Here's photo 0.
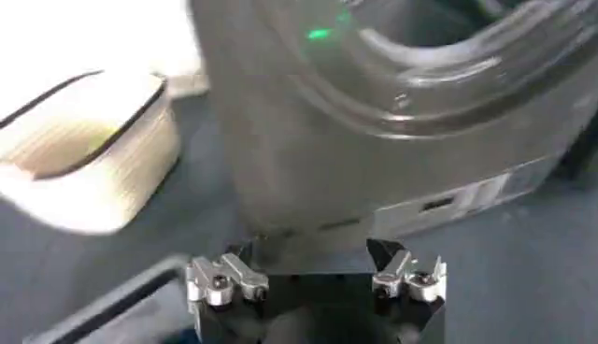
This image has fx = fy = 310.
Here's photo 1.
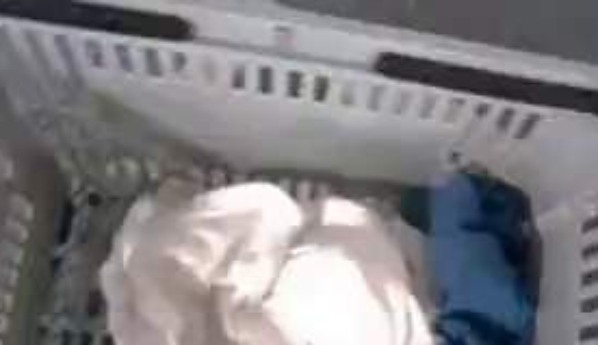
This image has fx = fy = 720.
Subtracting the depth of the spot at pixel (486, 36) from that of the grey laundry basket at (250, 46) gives -0.253 m.
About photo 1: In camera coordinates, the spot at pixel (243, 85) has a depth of 0.429 m.
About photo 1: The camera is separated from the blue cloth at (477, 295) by 0.421 m.
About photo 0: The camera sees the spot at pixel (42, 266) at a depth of 0.686 m.
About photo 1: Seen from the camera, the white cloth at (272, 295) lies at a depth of 0.425 m.
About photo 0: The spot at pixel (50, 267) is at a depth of 0.681 m.
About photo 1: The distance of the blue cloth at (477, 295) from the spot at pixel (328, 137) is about 0.139 m.
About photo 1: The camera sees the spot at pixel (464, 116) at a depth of 0.418 m.
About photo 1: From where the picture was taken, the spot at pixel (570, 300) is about 0.408 m away.
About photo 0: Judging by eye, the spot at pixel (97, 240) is 0.722 m from the camera.
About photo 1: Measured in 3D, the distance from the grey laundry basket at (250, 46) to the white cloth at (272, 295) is 0.143 m.
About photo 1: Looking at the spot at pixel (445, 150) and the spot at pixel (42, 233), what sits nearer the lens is the spot at pixel (445, 150).
